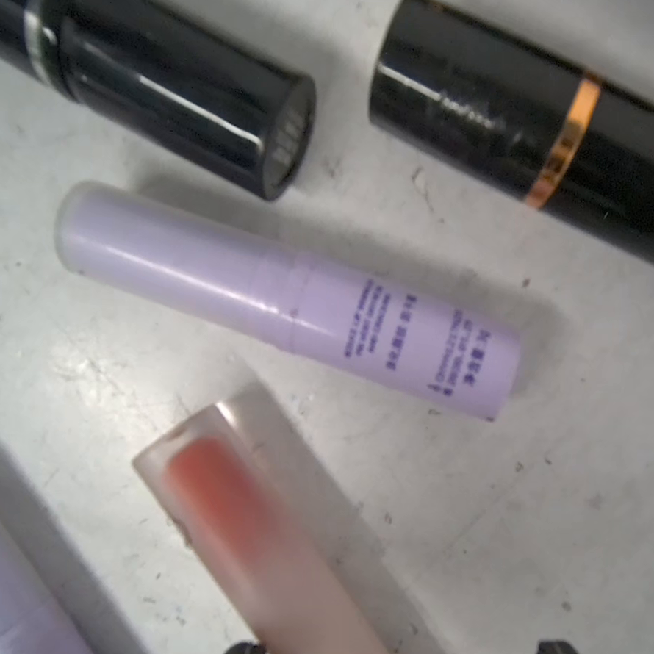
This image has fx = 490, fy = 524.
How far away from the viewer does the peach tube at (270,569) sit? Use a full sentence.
The peach tube at (270,569) has a depth from the camera of 3.7 inches.
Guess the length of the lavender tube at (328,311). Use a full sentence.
From one end to the other, the lavender tube at (328,311) is roughly 3.2 inches.
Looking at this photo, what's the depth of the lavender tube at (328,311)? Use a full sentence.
The lavender tube at (328,311) lies at roughly 3.3 inches from the camera.
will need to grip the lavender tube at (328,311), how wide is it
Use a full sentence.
The physical width of the lavender tube at (328,311) comes out to 0.6 inches.
